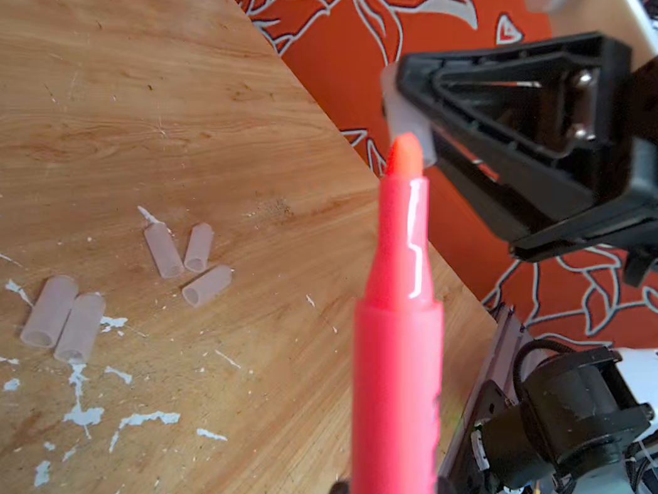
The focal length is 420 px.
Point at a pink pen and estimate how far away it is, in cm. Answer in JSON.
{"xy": [395, 397], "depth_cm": 6.4}
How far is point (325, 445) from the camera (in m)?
0.304
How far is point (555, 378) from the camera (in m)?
0.348
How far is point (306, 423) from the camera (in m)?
0.304
